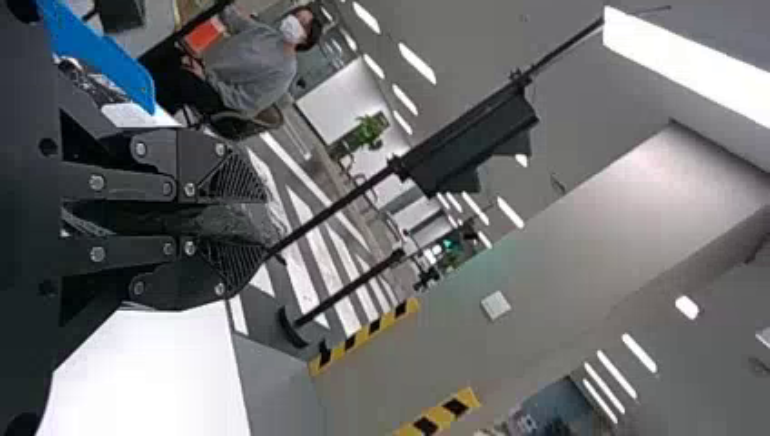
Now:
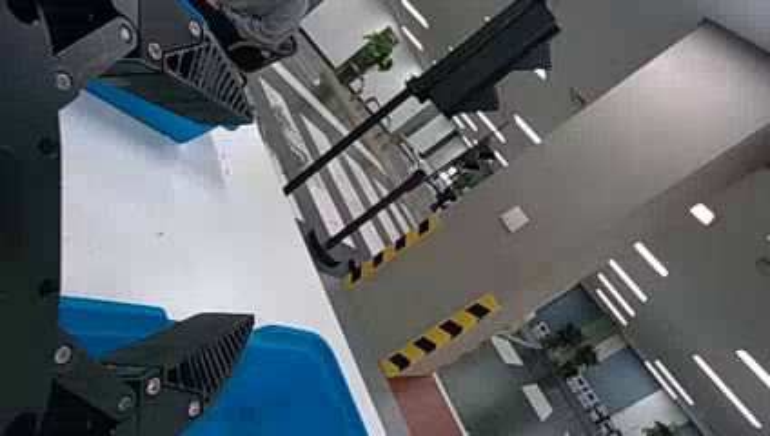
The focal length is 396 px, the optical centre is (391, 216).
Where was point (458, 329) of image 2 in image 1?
[433, 428]
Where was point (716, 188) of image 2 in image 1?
[700, 281]
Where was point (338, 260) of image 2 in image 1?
[308, 341]
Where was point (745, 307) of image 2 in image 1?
[741, 411]
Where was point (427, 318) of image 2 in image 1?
[400, 414]
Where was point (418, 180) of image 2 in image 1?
[399, 259]
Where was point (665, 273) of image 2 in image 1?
[655, 368]
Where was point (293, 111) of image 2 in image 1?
[278, 183]
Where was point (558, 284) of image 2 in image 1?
[542, 378]
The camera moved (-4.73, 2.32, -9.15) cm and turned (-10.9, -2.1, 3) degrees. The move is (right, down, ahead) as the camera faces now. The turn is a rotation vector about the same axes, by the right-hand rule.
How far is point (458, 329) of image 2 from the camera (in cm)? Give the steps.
In image 1: (433, 428)
Lens distortion: small
Corrected for the turn = (433, 428) rotated by (10.9, 2.1, -3) degrees = (452, 337)
Parallax in y = 337 - 329 = 8 px, too small to triangulate
Depth by eye ≈ 227.2 cm
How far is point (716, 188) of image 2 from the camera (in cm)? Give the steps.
In image 1: (700, 281)
Lens distortion: small
Corrected for the turn = (700, 281) rotated by (10.9, 2.1, -3) degrees = (722, 189)
Parallax in x = 722 - 716 = 6 px, too small to triangulate
Depth by eye ≈ 241.6 cm
